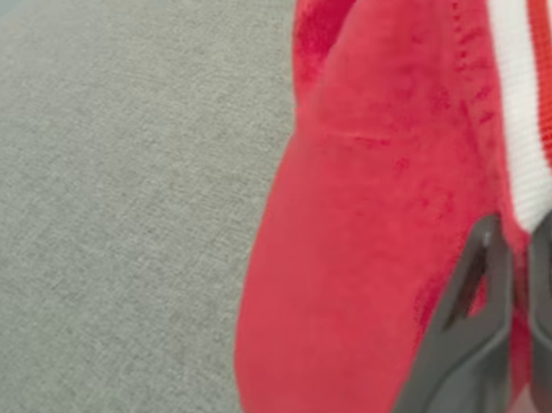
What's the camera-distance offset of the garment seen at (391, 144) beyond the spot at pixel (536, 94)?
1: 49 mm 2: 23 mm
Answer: 2
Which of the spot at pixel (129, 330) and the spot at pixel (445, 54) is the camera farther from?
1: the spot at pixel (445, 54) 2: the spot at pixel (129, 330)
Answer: 2
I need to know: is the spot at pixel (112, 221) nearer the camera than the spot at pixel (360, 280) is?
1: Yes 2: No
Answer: 2
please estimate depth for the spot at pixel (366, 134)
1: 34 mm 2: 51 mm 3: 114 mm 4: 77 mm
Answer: 3
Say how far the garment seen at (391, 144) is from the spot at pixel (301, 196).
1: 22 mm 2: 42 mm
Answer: 1
